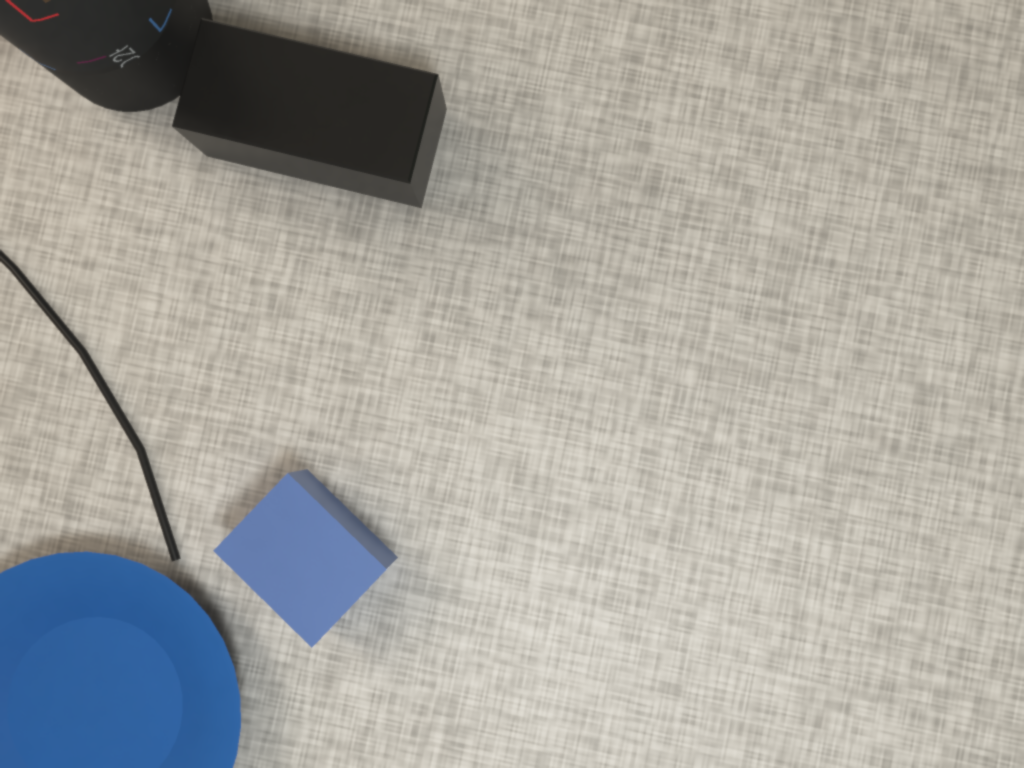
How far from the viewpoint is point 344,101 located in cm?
33.7

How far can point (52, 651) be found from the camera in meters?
0.363

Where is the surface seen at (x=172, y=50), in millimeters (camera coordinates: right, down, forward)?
(-146, -144, 352)

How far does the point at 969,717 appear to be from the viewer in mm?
360

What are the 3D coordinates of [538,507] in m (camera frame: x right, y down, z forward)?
(0.012, 0.055, 0.367)

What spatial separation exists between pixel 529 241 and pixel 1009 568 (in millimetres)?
259

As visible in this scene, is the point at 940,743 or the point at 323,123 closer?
the point at 323,123

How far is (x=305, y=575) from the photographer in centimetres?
33.7

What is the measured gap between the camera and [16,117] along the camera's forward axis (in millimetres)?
380

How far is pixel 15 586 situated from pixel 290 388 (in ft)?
0.469

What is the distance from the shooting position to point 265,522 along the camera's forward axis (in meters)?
0.338

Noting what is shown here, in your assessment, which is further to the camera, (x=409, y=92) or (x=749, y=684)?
(x=749, y=684)

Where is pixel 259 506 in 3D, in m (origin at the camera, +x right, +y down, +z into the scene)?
(-0.104, 0.051, 0.338)

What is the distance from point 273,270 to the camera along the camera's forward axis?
375mm

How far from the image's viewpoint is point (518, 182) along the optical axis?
375mm

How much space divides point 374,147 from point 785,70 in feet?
0.632

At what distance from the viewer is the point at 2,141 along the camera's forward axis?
0.380 meters

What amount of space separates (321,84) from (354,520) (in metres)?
0.185

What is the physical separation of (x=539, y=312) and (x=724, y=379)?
8.9 centimetres

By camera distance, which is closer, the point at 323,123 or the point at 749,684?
the point at 323,123

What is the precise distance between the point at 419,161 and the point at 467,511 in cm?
15.4
